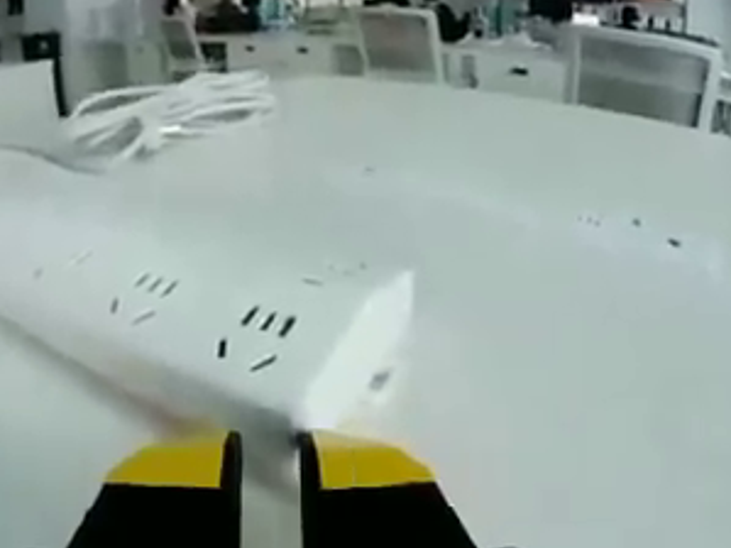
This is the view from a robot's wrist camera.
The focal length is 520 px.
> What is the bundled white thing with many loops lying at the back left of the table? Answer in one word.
Cable
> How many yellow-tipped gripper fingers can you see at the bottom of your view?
Two fingers
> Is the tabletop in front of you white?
Yes, it is
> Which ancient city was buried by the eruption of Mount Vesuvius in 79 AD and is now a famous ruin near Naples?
Pompeii
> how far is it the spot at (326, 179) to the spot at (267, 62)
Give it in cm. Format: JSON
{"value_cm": 255.1}
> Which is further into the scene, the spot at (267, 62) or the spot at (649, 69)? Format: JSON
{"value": "spot at (267, 62)"}
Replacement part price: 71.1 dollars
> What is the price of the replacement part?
The replacement part costs 71.1 dollars.
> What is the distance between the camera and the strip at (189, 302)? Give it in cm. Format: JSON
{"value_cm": 16.7}
